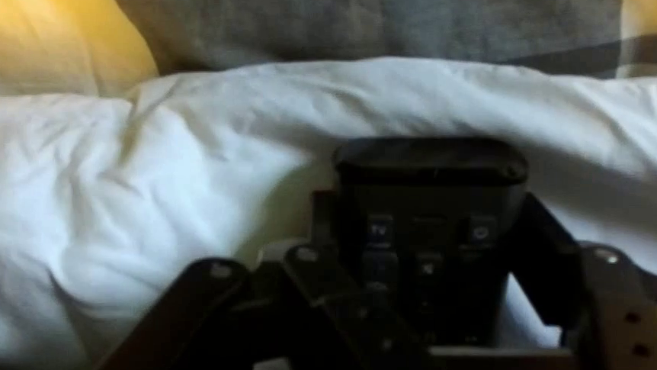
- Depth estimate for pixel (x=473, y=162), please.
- roughly 5.6 inches
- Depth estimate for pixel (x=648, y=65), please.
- roughly 7.0 inches
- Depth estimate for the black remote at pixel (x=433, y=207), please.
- roughly 5.6 inches
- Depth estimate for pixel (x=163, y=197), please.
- roughly 6.6 inches
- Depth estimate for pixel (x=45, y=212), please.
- roughly 6.4 inches
